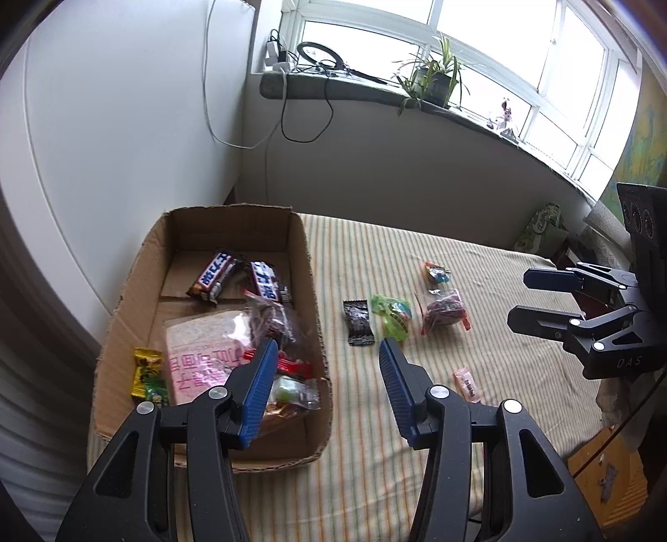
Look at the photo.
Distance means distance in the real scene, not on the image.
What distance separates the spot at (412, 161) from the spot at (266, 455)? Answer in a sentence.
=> The direct distance between the spot at (412, 161) and the spot at (266, 455) works out to 77.0 cm.
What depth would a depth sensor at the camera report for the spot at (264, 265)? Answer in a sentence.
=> The spot at (264, 265) is at a depth of 26.6 cm.
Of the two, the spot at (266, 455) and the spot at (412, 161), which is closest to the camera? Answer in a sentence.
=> From the camera's viewpoint, the closer of the spot at (266, 455) and the spot at (412, 161) is the spot at (266, 455).
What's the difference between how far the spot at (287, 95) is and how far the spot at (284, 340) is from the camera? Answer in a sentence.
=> From the viewpoint, the spot at (287, 95) is farther than the spot at (284, 340) by approximately 36.1 cm.
